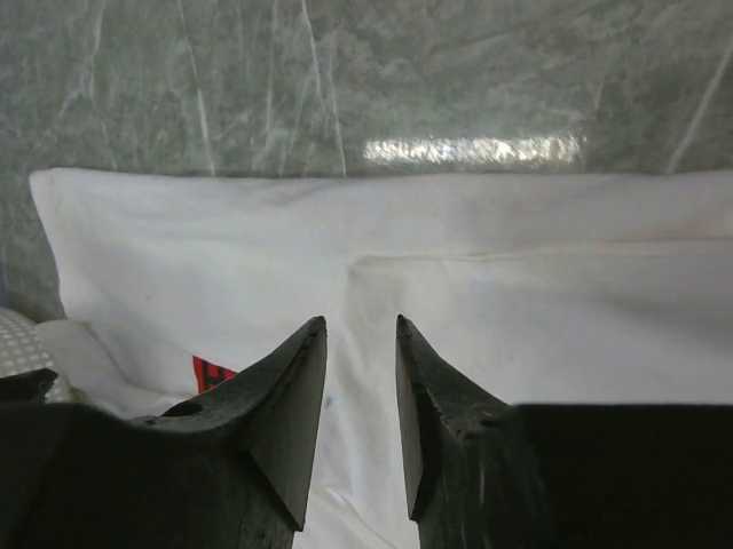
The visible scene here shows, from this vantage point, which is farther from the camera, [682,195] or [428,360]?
[682,195]

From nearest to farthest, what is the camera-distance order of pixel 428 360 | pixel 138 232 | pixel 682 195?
pixel 428 360 → pixel 682 195 → pixel 138 232

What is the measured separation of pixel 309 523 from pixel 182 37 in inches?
12.94

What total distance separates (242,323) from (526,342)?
7.55 inches

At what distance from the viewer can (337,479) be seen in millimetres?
286

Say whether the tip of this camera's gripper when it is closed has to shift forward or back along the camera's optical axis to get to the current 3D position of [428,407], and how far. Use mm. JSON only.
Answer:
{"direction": "back", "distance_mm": 73}

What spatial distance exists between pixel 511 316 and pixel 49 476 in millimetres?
184

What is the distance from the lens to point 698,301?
150 millimetres

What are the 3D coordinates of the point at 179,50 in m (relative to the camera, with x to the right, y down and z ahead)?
(-0.124, -0.140, 0.282)

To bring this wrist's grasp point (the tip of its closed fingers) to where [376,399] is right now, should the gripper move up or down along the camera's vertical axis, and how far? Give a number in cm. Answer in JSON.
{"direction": "down", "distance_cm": 5.3}

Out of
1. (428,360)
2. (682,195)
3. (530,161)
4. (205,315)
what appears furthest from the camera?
(205,315)

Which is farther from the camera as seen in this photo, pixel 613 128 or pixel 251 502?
pixel 613 128

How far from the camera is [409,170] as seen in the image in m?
0.208

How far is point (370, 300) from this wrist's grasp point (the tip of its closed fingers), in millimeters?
89

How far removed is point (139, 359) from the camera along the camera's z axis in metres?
0.409

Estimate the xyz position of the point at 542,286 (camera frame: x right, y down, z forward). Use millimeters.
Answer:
(68, 6, 184)

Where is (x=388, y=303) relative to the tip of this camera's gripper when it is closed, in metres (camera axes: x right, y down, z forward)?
(0.012, -0.002, 0.083)

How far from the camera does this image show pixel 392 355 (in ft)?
0.783

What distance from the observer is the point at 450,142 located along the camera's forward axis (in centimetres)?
19.3

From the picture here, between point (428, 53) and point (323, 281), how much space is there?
12.9cm

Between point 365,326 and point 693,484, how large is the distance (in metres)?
0.216

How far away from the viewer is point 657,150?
15.2cm

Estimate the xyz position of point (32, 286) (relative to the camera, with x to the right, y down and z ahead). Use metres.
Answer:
(-0.411, 0.017, 0.534)

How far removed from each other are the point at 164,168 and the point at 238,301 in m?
0.112

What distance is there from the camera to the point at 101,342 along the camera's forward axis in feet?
1.485

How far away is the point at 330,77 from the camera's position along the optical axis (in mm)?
221

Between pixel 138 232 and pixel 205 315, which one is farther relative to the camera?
pixel 138 232
